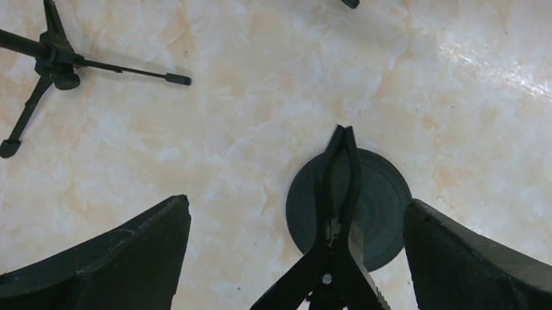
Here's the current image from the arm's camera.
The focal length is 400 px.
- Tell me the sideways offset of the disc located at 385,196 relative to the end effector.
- About 7.8cm right.
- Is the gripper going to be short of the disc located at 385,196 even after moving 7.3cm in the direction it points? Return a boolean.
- True
